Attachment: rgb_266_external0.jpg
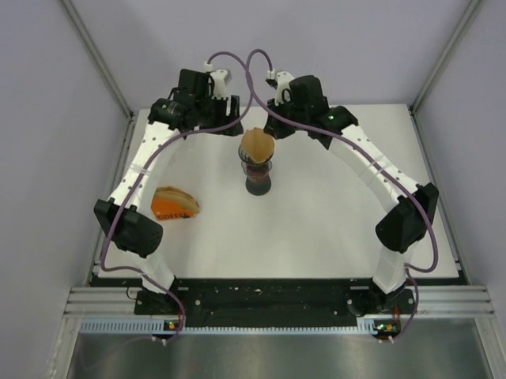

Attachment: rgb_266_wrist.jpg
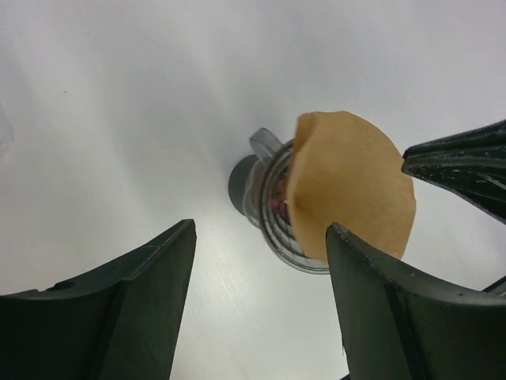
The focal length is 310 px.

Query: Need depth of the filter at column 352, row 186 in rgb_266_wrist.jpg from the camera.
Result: I'd estimate 23.0 cm.
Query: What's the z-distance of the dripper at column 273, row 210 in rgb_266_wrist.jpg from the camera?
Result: Close to 22.4 cm.
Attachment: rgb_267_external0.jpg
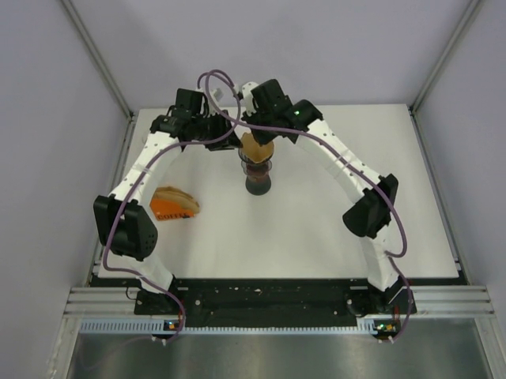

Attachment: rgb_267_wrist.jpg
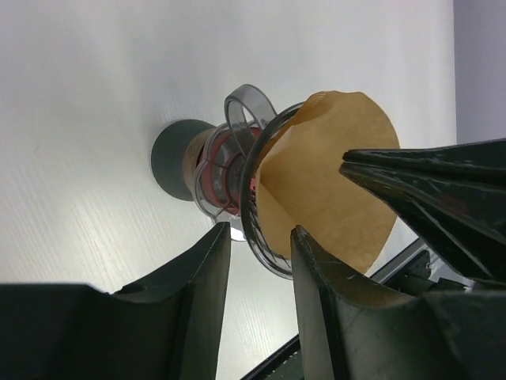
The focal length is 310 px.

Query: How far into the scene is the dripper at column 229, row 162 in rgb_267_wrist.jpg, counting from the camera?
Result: Somewhere near 20.2 cm.
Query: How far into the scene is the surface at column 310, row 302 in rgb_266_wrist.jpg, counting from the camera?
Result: 45.3 cm, roughly.
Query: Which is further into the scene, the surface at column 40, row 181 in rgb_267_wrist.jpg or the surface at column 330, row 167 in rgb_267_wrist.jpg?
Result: The surface at column 40, row 181 in rgb_267_wrist.jpg is the farther one.
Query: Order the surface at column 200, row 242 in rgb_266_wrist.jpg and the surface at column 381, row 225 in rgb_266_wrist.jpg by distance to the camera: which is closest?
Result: Going with the surface at column 381, row 225 in rgb_266_wrist.jpg.
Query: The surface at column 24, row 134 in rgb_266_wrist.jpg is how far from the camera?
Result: 35.9 cm, roughly.
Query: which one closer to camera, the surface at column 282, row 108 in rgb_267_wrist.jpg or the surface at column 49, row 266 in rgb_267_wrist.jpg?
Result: It looks like the surface at column 49, row 266 in rgb_267_wrist.jpg is nearer.
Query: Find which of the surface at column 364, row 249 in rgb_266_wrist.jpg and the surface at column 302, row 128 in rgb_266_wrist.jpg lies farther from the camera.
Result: The more distant is the surface at column 302, row 128 in rgb_266_wrist.jpg.
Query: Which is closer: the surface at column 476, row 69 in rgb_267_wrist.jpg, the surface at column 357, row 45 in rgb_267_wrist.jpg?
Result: Pretty sure it's the surface at column 357, row 45 in rgb_267_wrist.jpg.
